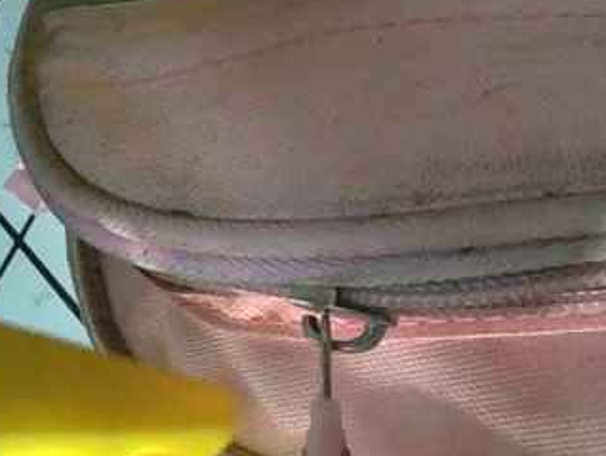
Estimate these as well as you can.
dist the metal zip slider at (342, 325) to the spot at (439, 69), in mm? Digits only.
37
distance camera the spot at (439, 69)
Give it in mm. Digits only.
101
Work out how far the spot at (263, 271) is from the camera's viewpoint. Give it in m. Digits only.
0.10
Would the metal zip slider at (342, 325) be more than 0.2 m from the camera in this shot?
nope
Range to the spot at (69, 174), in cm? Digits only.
11
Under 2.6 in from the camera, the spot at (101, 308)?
nope
